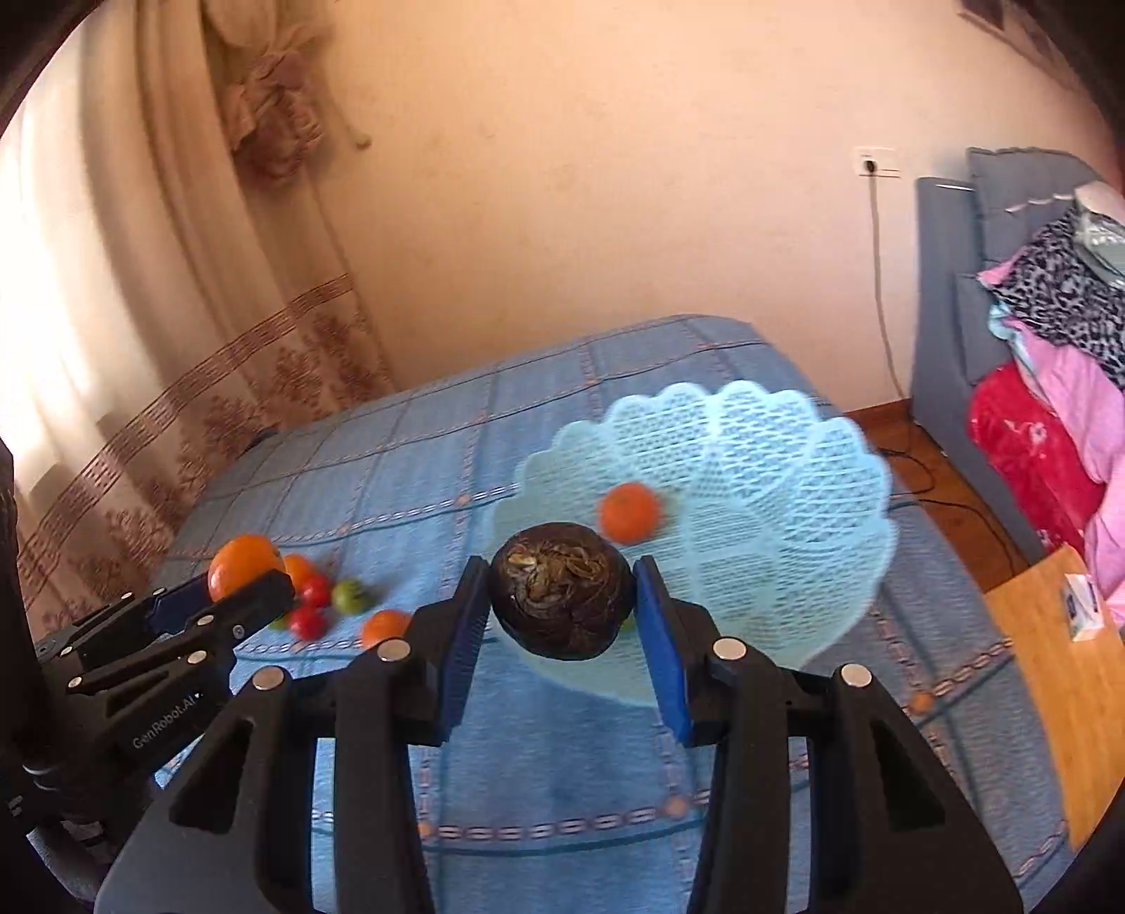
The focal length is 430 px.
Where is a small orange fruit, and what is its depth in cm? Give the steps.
Position in the image: (631, 509)
Edges: (599, 521), (660, 505)
Apparent span = √((660 - 599)² + (521 - 505)²) = 63 px
Physical span ≈ 3.8 cm
Distance = focal length × physical span / apparent span = 430 × 3.8 / 63 = 25.9 cm
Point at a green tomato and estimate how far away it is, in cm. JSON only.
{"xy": [349, 597], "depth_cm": 27.3}
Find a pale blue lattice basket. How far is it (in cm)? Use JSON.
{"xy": [775, 534], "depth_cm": 23.0}
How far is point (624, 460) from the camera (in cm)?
29.7
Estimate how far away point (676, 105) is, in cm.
76.8
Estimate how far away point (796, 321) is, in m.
1.083
